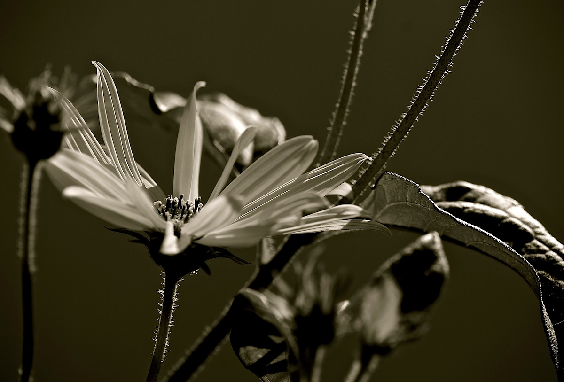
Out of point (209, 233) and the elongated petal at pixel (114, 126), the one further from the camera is the elongated petal at pixel (114, 126).
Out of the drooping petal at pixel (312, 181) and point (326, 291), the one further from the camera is the drooping petal at pixel (312, 181).
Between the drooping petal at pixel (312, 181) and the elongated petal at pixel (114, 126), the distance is 4.7cm.
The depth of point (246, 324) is 17.6cm.
